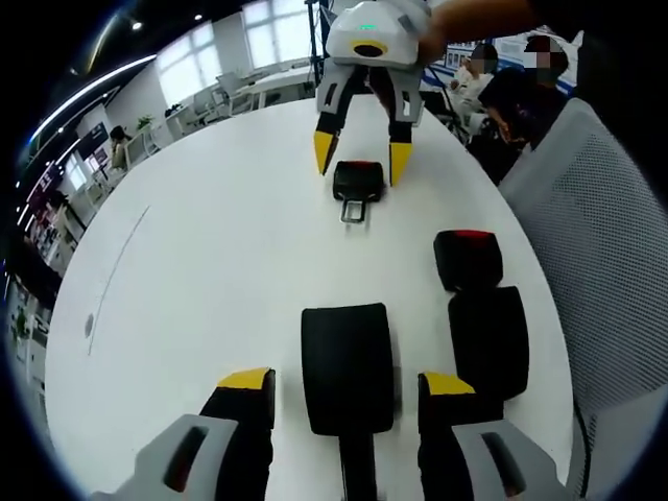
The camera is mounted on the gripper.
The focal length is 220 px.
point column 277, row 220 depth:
8.6 inches.
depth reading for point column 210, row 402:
2.7 inches.
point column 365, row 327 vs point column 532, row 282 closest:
Point column 365, row 327.
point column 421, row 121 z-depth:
13.7 inches.
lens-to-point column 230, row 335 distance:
6.1 inches.
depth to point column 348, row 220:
8.0 inches.
